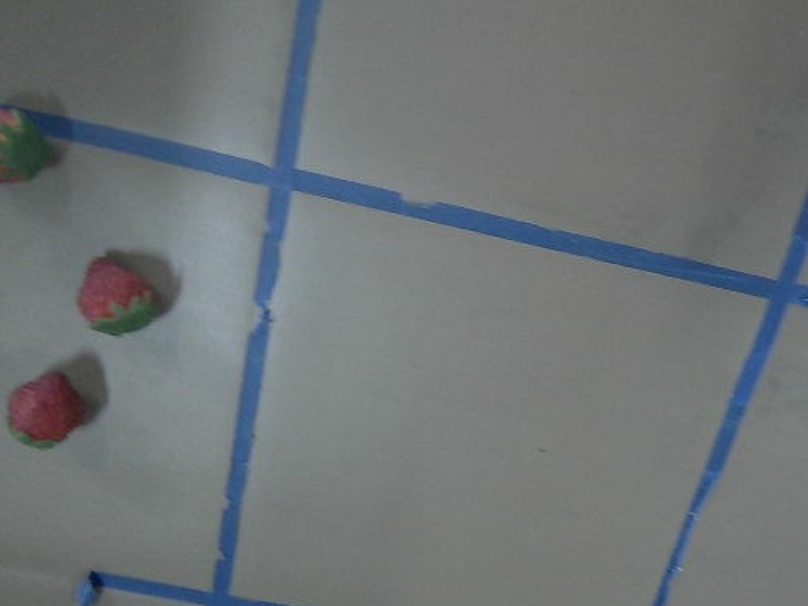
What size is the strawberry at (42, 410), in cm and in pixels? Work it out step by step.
Real size ~ 3.1 cm
Endpoints: (25, 384), (62, 440)
Apparent size = sqrt((62 - 25)**2 + (440 - 384)**2) = 67 px
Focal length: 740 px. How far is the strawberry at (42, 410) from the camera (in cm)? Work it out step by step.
Distance from the camera = focal length * real size / apparent size = 740 * 3.1 / 67 = 34.2 cm
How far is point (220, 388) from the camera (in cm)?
36.9
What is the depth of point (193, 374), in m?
0.366
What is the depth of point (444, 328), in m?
0.361
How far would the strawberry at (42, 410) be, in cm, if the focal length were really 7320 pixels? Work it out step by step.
Distance from the camera = focal length * real size / apparent size = 7320 * 3.1 / 67 = 338.7 cm
